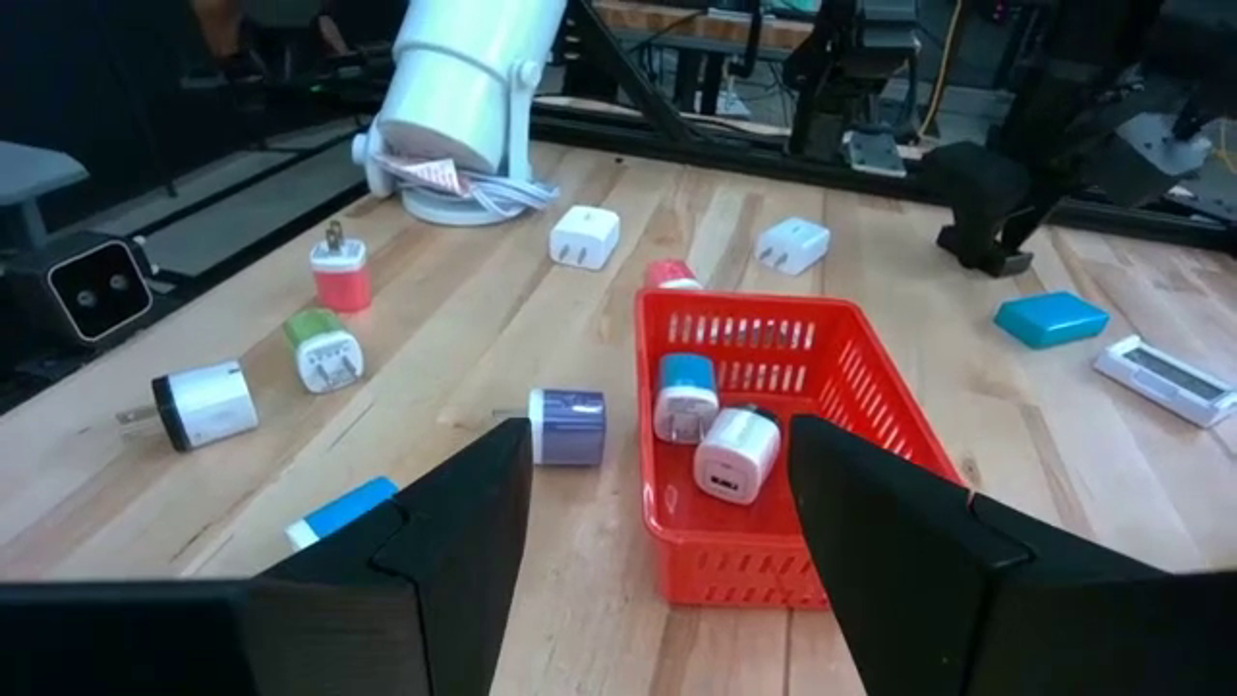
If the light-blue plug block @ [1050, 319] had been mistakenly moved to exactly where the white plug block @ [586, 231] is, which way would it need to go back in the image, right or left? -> right
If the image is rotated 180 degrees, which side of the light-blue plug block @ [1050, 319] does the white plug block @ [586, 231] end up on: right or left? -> right
